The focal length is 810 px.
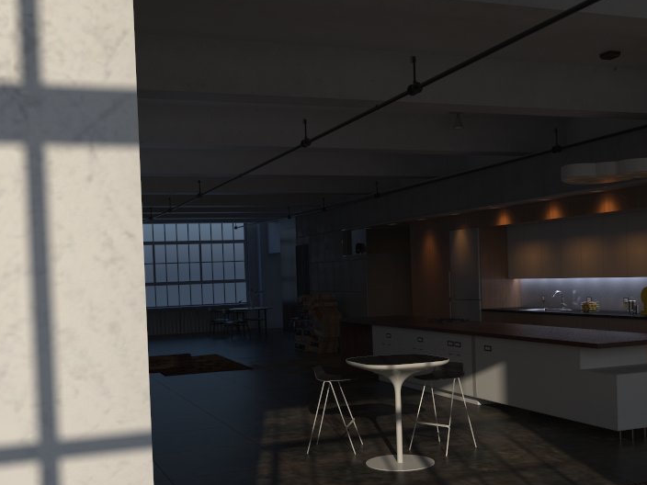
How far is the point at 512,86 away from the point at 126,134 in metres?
7.77

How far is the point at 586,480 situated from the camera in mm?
6421

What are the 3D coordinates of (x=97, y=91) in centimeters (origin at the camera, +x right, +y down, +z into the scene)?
(-45, -30, 166)

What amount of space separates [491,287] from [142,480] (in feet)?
42.0

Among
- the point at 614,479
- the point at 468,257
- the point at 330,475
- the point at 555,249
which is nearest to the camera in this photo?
the point at 614,479

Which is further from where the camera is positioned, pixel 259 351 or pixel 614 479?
pixel 259 351

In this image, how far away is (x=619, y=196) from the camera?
426 inches

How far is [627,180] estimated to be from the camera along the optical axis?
998cm

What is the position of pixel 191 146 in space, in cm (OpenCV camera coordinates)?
(-172, -125, 1073)

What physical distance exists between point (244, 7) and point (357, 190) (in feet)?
35.9

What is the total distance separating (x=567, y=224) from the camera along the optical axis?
1266 cm

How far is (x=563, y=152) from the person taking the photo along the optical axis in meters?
11.1

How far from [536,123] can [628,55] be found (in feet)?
11.8

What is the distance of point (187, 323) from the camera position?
26.2 meters

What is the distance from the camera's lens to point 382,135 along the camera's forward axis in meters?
11.6

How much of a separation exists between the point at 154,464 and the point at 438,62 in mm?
4945

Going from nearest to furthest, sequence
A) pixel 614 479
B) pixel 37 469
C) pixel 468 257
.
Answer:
pixel 37 469
pixel 614 479
pixel 468 257

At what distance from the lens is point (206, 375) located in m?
14.5

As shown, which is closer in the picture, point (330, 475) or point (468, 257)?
point (330, 475)

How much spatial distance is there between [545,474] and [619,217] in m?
5.90

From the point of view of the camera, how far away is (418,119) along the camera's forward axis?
1179 cm

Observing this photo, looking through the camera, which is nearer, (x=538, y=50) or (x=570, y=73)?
(x=538, y=50)

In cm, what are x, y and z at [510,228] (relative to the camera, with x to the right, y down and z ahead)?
(322, -24, 1408)
